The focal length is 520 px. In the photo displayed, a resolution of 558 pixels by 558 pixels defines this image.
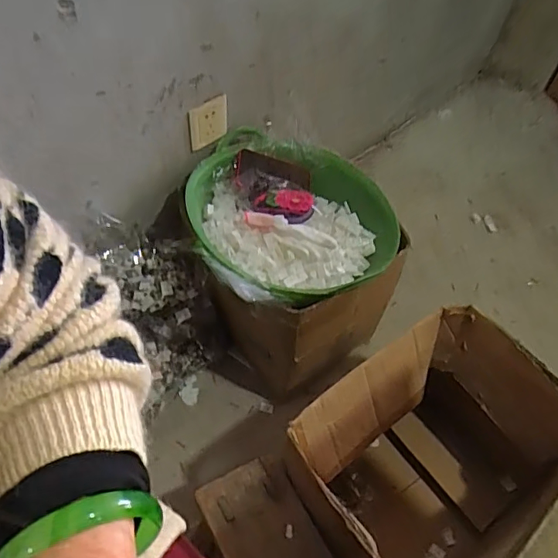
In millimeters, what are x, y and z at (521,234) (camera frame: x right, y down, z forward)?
(654, -120, 1390)

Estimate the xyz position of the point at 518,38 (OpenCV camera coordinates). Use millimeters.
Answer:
(798, -801, 1714)

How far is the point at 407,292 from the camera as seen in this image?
1.226 meters

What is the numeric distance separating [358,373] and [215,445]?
37.8 centimetres

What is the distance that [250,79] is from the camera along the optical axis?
1.071 metres

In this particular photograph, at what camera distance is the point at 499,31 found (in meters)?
1.779

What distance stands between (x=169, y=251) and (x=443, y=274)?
75.6cm

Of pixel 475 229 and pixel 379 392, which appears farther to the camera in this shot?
pixel 475 229

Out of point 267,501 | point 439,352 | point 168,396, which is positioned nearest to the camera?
point 267,501

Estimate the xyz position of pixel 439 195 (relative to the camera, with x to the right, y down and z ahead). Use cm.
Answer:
(48.1, -24.9, 154.6)

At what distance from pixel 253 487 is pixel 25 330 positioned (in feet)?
1.854

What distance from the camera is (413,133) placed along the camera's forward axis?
1596mm

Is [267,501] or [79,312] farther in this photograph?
[267,501]

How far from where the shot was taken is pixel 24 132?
714 millimetres

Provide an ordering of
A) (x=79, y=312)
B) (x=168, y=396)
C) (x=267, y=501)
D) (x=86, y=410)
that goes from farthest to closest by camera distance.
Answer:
(x=168, y=396) → (x=267, y=501) → (x=79, y=312) → (x=86, y=410)

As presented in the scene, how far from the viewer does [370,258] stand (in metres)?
0.978

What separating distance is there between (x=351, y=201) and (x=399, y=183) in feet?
1.756

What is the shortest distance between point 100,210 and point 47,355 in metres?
0.653

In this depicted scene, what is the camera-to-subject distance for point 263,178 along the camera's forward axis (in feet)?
3.141

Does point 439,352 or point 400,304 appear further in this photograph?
point 400,304

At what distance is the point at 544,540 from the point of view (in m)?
0.284

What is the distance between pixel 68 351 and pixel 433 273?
47.00 inches

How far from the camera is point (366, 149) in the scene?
4.952 feet
